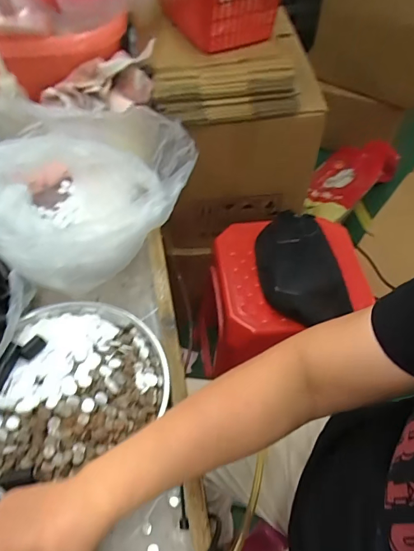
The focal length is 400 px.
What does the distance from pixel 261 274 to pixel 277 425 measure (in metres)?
0.44

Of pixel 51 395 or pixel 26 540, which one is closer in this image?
pixel 26 540

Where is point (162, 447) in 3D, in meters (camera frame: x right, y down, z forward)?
(-0.036, 0.138, 0.298)

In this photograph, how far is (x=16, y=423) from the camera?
39.0 cm

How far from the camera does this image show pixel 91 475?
0.921 ft

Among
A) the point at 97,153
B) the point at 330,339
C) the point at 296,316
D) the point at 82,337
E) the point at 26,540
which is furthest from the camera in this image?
the point at 296,316

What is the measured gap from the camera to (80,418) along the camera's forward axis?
0.38m

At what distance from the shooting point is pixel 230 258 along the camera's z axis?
0.82m

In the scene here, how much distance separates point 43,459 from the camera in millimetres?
362

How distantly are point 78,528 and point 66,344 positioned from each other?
0.23 metres

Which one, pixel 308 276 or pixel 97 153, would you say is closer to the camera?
pixel 97 153

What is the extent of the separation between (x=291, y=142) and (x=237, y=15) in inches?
9.32

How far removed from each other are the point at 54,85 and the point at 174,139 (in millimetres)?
306

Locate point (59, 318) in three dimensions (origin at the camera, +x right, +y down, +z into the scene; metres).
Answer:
(-0.183, 0.056, 0.485)

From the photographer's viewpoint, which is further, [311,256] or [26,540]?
[311,256]

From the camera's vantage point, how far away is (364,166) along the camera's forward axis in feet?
5.04

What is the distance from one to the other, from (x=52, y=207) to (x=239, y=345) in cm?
38.9

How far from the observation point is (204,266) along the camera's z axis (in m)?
1.03

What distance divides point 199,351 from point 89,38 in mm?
805

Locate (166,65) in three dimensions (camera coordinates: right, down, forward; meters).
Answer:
(-0.070, -0.351, 0.757)

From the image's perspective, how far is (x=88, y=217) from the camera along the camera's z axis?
61.9 cm

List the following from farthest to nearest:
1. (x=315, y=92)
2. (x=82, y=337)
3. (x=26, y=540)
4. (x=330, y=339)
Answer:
(x=315, y=92) > (x=82, y=337) > (x=330, y=339) > (x=26, y=540)

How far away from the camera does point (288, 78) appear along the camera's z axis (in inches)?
29.69
